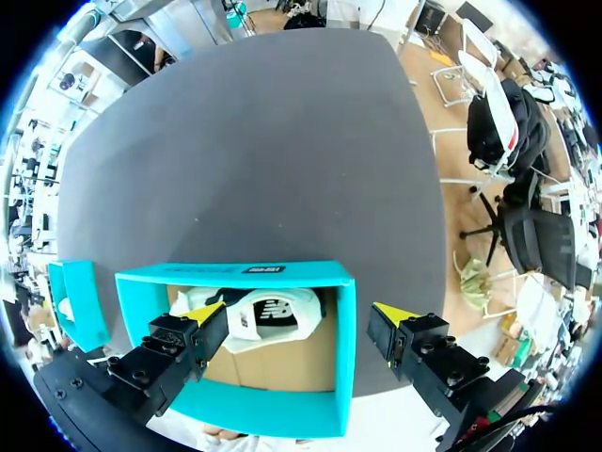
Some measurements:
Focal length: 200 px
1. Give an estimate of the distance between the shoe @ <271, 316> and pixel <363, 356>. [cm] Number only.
21
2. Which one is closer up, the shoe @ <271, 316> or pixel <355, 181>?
shoe @ <271, 316>
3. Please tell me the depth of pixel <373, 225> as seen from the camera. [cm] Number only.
33
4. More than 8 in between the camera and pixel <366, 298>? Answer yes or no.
yes
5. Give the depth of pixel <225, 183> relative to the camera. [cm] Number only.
35
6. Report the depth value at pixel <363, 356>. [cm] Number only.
33
